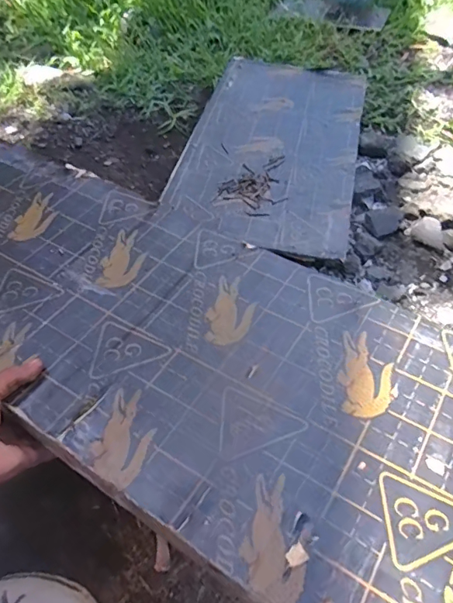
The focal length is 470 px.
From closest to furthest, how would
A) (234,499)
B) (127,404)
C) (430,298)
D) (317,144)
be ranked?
(234,499)
(127,404)
(430,298)
(317,144)

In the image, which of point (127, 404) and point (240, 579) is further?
point (127, 404)

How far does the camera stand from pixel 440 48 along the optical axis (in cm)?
148.4

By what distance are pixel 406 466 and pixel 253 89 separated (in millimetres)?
1051

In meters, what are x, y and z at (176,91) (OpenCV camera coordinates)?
(-0.131, -0.550, 1.221)

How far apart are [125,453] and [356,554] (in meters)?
0.231

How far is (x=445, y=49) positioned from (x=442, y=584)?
1596 millimetres

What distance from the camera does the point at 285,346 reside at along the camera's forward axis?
1.792ft

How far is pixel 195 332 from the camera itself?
563mm

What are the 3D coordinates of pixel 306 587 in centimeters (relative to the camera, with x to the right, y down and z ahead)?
(6.5, 23.4, 37.9)

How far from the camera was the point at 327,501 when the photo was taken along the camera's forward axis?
0.424 meters

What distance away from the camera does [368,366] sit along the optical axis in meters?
0.520

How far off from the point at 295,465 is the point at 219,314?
212 mm

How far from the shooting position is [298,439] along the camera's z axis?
464mm

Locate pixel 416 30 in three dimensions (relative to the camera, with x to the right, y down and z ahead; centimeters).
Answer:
(63.2, -90.3, 154.9)

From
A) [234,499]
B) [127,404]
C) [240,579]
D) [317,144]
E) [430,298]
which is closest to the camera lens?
[240,579]

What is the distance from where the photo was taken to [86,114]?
3.635ft

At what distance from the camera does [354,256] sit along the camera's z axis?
0.905 m

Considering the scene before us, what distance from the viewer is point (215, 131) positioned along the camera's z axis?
3.552 feet

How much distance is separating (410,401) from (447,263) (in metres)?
0.501

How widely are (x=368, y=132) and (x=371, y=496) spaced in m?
0.934

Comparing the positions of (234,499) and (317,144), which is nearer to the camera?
(234,499)

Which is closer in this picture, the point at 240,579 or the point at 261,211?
the point at 240,579
